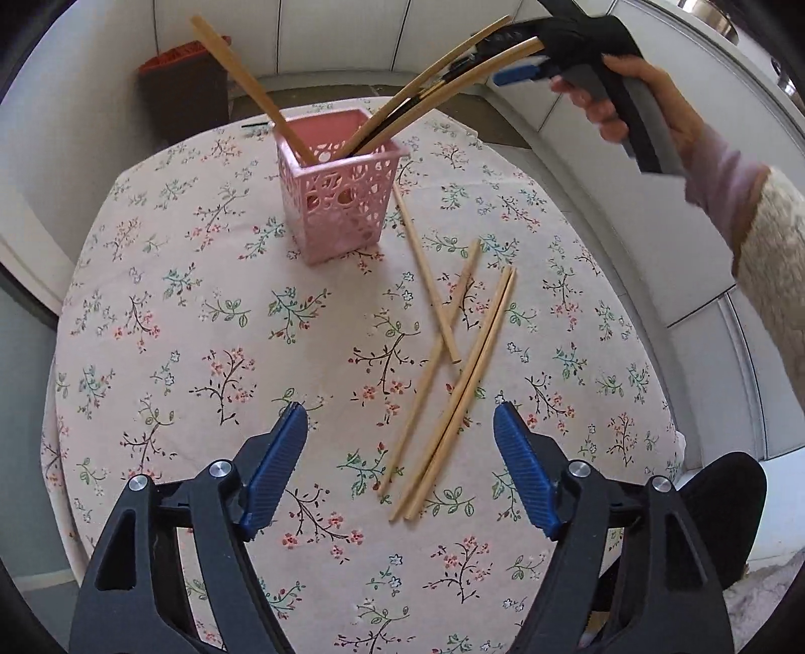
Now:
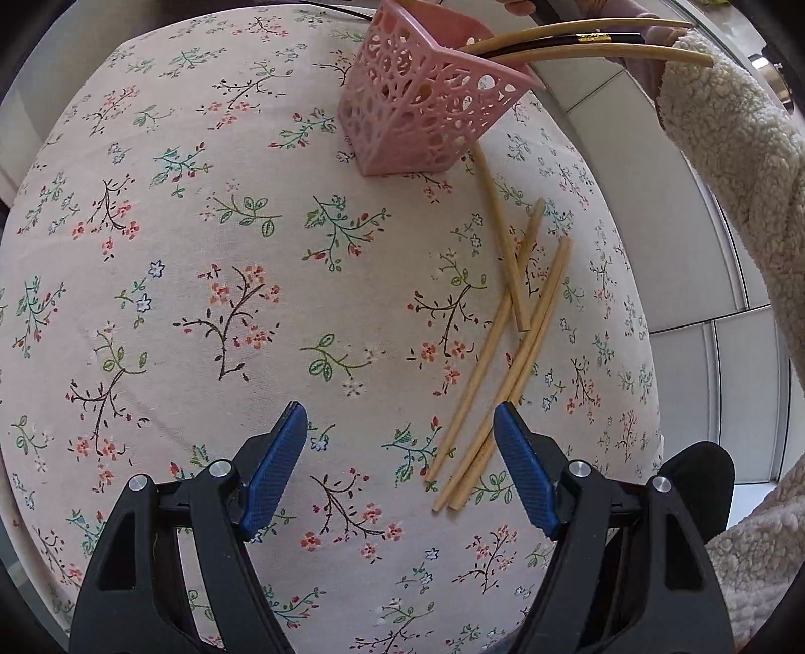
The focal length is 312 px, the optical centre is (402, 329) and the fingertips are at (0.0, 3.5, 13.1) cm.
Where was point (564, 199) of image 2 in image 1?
[508, 229]
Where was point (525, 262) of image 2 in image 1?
[460, 302]
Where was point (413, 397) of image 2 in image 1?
[359, 428]
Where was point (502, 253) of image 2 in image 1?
[431, 301]
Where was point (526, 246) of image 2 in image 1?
[461, 286]
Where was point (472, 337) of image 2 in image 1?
[409, 376]
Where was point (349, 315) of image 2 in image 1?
[304, 373]
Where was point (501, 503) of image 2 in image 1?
[463, 516]
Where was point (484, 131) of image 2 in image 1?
[385, 205]
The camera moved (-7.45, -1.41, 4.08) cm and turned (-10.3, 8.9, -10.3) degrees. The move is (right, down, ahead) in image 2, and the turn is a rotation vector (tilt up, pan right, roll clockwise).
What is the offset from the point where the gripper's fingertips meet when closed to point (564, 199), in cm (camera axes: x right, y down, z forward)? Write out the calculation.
In image 1: (508, 229)
Lens distortion: too large to triangulate
Depth ≈ 26.3 cm
Right of the camera ≈ 16.4 cm
Down from the camera ≈ -13.1 cm
Offset = (right, down, depth) - fingertips = (16.4, -13.1, 26.3) - (0.0, 3.5, 13.1) = (16.4, -16.6, 13.2) cm
Between the fingers? no
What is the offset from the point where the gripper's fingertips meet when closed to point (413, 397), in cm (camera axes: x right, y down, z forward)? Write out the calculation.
In image 1: (359, 428)
Lens distortion: small
Without the rotation = (359, 428) rotated by (10.3, -8.9, 10.3) degrees = (299, 358)
Parallax in x = 299 - 413 = -114 px
Pixels from centre = 299 - 402 = -103 px
Depth = (focal length × move right - pixels from centre × move ahead) / parallax = (312 × (-7.45) - (-103) × 4.08) / (-114) = (-2324.4 - (-420.24)) / (-114) = -1904.16 / (-114) = 16.7 cm
Right of the camera = (x - centre x) × depth / focal length = (413 - 402) × 16.7 / 312 = 0.6 cm
Down from the camera = (y - centre y) × depth / focal length = (397 - 329) × 16.7 / 312 = 3.6 cm
Offset = (right, down, depth) - fingertips = (0.6, 3.6, 16.7) - (0.0, 3.5, 13.1) = (0.6, 0.1, 3.6) cm
Between the fingers? no
